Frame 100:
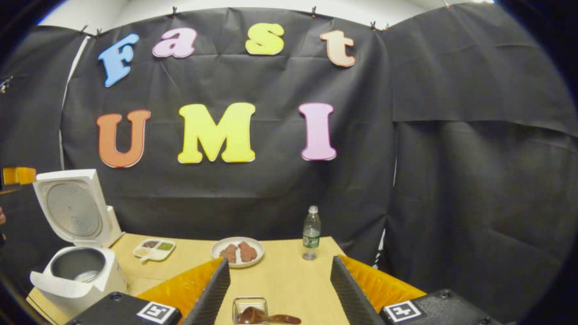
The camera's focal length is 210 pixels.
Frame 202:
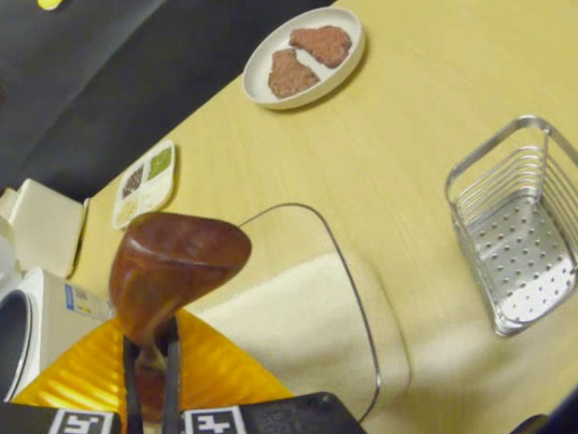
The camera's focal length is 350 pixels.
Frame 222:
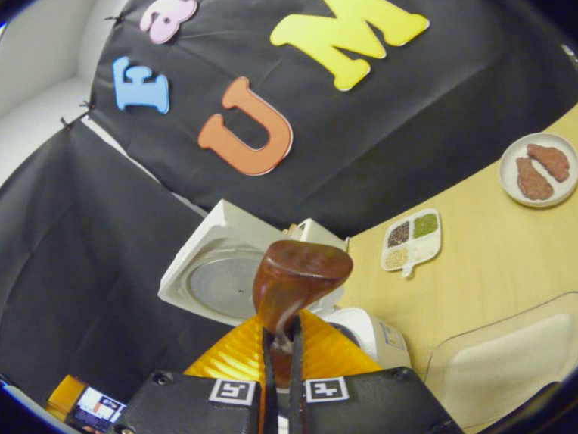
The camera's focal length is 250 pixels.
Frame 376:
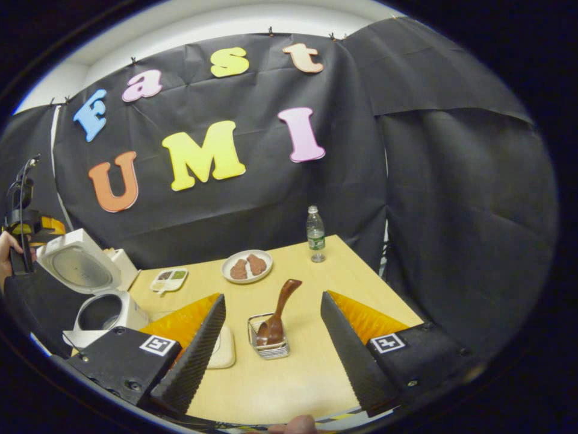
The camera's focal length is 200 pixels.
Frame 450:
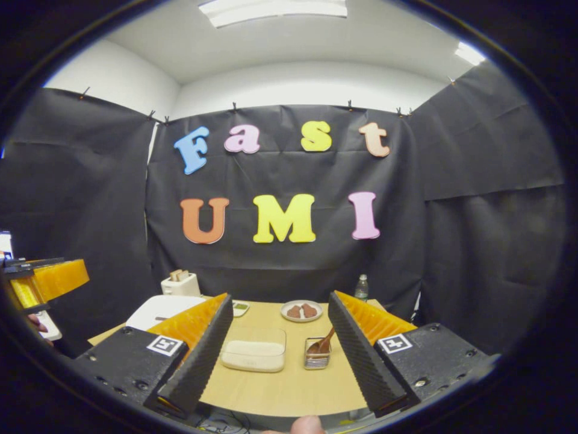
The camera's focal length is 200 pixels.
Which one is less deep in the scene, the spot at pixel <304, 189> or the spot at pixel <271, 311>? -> The spot at pixel <271, 311>
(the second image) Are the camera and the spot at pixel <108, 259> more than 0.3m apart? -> Yes
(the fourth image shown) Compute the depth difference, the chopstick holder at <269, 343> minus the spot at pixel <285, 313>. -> Approximately -0.16m
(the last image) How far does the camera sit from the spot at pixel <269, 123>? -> Approximately 1.25m
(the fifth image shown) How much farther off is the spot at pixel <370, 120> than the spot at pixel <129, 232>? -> Approximately 0.36m
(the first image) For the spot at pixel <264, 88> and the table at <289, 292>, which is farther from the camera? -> The spot at pixel <264, 88>
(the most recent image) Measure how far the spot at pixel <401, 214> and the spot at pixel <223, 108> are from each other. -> Approximately 1.58m
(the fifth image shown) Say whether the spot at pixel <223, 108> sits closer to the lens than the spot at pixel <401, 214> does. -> No
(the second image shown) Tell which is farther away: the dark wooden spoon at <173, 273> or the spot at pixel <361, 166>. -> The spot at pixel <361, 166>
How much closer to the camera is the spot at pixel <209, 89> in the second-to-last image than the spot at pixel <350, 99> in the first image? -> 0.32m
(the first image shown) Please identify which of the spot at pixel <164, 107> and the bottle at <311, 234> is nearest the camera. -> The bottle at <311, 234>
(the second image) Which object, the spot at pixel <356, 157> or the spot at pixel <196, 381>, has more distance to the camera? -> The spot at pixel <356, 157>
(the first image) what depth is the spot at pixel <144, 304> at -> Approximately 0.05m
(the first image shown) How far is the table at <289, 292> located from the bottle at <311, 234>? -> Approximately 0.24m
